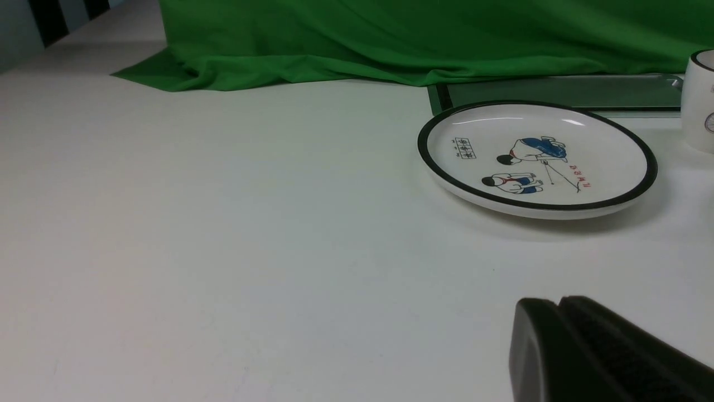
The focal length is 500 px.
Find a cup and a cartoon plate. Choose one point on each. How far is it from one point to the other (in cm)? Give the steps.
Cup: at (698, 91), depth ~ 42.8 cm
Cartoon plate: at (536, 159), depth ~ 43.6 cm
Offset across the image ~ 14.6 cm
Depth offset = 43.6 - 42.8 = 0.8 cm
Distance = sqrt(offset across the image**2 + depth offset**2) = sqrt(14.6**2 + 0.8**2) = 14.6 cm
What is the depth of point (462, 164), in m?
0.433
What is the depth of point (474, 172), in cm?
42.1
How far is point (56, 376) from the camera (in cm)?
27.2
